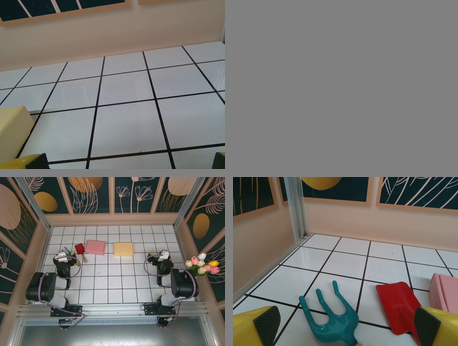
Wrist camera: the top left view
The yellow paper box at x=5, y=128 lies ahead of the gripper tips, along the gripper axis, by 111 millimeters.
Relative to the jaws, the side-to-side position of the yellow paper box at x=5, y=128 is 159 millimeters to the left.
